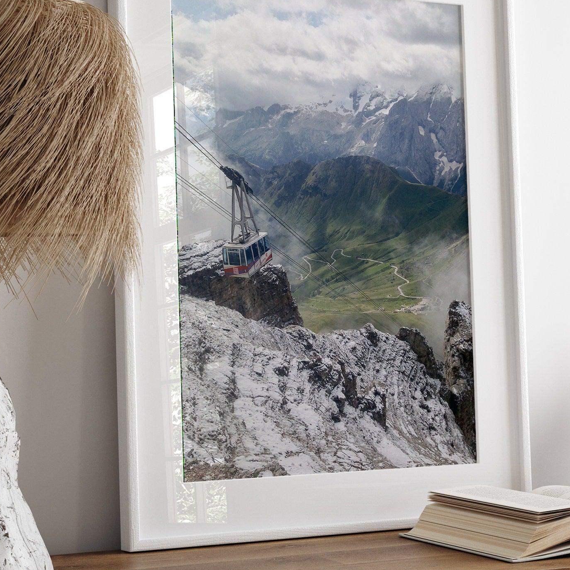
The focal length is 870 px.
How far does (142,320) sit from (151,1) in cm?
50

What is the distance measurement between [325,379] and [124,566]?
1.44 ft

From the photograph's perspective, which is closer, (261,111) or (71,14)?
(71,14)

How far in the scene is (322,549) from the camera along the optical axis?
51.1 inches

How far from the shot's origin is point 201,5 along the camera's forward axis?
1379 millimetres

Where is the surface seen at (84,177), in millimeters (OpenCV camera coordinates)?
(-226, -121, 973)

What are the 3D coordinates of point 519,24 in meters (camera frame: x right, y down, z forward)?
(0.44, -0.49, 1.61)

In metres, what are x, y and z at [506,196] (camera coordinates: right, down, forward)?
(0.40, -0.16, 1.56)

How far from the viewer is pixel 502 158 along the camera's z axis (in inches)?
61.6

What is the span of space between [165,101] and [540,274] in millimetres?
757

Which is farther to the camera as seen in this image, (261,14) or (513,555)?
(261,14)

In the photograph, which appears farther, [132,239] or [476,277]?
[476,277]

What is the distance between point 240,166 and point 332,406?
42 centimetres

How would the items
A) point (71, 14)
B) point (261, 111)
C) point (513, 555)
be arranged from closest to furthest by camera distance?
point (71, 14) < point (513, 555) < point (261, 111)

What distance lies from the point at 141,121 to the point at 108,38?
27cm

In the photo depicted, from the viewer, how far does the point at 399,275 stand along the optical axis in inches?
59.1

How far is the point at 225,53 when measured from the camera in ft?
4.58

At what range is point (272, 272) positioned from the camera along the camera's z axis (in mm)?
1419

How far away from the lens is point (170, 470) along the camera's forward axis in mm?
1324

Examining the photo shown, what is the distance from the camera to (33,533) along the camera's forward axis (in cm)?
108

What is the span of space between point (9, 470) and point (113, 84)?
1.60 feet

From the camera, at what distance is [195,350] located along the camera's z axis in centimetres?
136

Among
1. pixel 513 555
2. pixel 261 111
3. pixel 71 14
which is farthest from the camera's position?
pixel 261 111
